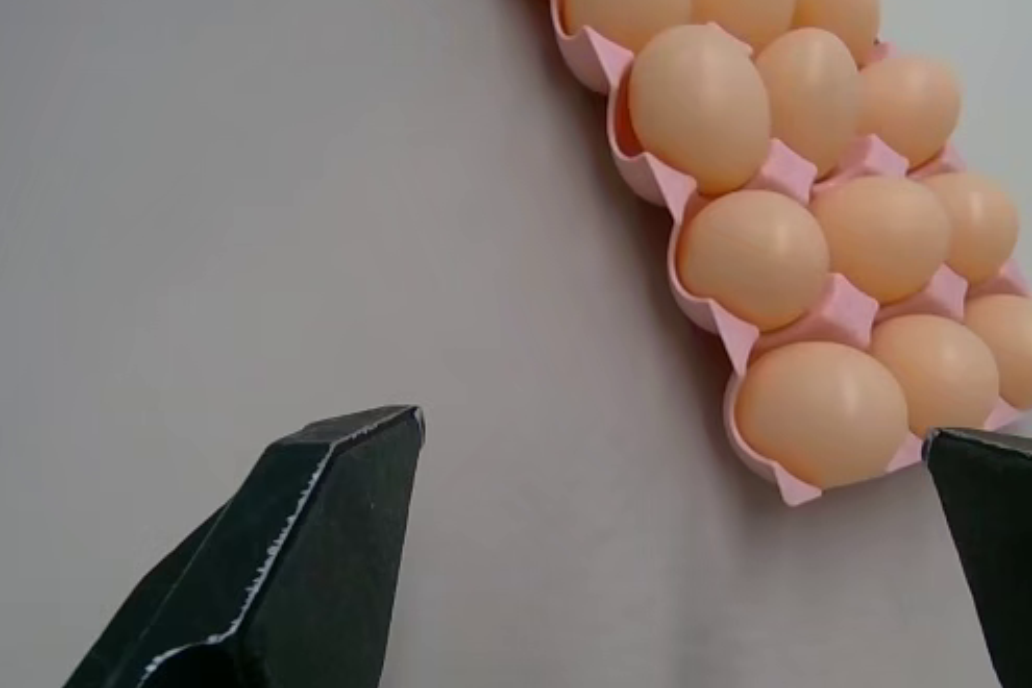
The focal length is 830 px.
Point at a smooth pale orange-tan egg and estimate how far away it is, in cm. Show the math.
Position in the image: (822, 407)
Endpoints: (751, 365), (894, 454)
Size in pixels = √((894 − 751)² + (454 − 365)²) = 168 px
Real size ≈ 4.3 cm
Distance from the camera = focal length × real size / size in pixels = 830 × 4.3 / 168 = 21.2 cm
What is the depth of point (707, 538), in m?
0.213
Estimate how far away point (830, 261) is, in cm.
23.9
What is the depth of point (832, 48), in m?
0.255
